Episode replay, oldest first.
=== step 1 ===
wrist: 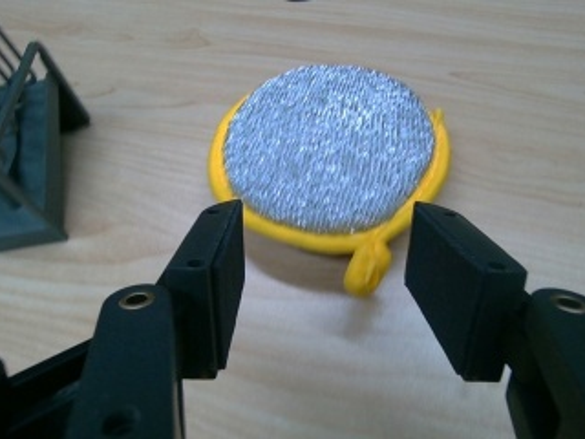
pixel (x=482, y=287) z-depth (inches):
3
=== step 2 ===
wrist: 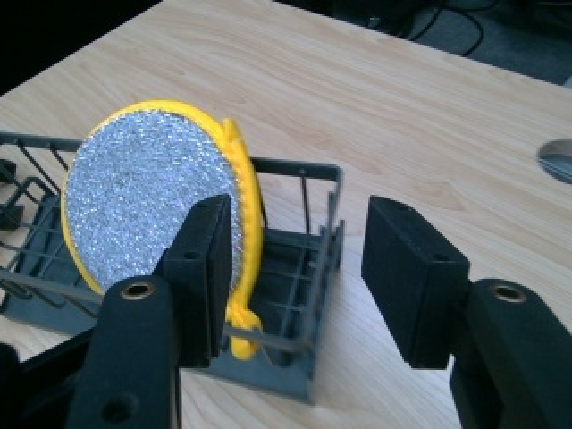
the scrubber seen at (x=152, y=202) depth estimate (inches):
7
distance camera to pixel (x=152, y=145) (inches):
7
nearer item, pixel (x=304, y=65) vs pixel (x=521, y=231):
pixel (x=521, y=231)
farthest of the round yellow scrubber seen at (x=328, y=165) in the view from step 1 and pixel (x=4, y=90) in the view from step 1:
pixel (x=4, y=90) in the view from step 1
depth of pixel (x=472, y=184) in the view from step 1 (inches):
8
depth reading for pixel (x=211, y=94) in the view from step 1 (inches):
10
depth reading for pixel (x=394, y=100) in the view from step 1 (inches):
8
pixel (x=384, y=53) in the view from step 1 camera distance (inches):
10
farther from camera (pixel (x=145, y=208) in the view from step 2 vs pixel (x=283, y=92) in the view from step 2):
pixel (x=283, y=92) in the view from step 2
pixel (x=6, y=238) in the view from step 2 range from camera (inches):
13
